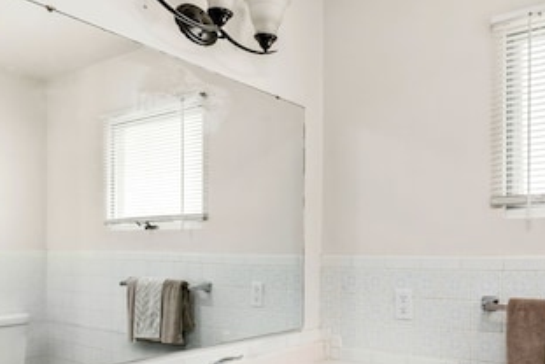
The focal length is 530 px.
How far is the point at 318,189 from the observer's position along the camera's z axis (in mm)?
2276

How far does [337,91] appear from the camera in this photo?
230 cm

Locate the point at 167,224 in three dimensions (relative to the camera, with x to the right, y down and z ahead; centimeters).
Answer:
(-32, 14, 167)

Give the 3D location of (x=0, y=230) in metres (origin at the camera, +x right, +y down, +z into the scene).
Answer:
(-0.62, 0.12, 1.28)

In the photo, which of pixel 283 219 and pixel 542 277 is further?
pixel 283 219

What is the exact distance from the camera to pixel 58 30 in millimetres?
1438

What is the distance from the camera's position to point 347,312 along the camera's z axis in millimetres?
2148

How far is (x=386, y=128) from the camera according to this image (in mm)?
2121

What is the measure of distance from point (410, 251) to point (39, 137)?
132 cm

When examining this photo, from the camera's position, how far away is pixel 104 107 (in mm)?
1529

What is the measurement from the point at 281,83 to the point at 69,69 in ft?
2.94

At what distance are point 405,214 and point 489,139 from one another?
1.35 feet

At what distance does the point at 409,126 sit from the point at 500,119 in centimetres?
34

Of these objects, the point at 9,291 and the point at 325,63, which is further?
the point at 325,63

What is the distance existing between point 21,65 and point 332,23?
1.39 metres

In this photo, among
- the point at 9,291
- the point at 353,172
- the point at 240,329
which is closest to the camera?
the point at 9,291

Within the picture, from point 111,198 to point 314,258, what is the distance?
985 millimetres

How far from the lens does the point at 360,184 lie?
2171 millimetres

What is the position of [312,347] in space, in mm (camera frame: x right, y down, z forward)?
(169, 683, 2106)

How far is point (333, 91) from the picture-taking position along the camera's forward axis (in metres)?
2.32

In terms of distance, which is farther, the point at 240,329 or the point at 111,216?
the point at 240,329

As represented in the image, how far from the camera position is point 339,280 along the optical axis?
2.19 m

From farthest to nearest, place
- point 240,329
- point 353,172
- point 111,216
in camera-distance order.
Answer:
point 353,172
point 240,329
point 111,216
